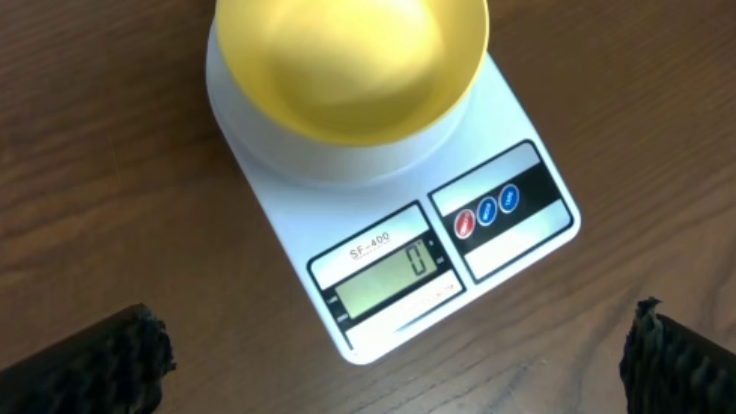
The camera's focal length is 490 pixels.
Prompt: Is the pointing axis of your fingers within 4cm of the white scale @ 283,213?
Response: No.

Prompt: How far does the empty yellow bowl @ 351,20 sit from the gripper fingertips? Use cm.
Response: ~19.5cm.

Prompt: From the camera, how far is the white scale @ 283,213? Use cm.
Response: ~25.1cm.

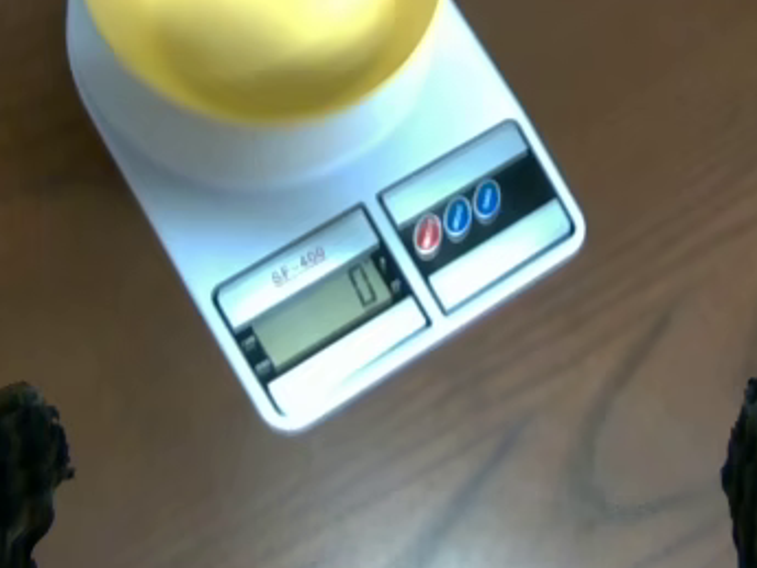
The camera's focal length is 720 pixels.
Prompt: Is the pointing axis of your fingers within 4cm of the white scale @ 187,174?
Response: No.

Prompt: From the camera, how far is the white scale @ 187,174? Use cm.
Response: ~26.1cm.

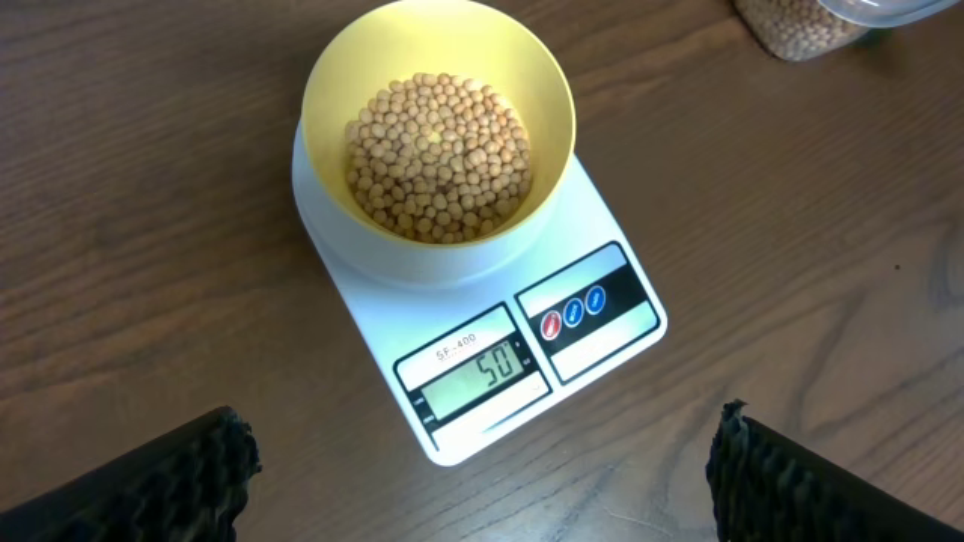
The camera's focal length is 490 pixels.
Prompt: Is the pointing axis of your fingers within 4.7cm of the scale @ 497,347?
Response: No.

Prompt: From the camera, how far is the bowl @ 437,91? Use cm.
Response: ~25.2cm.

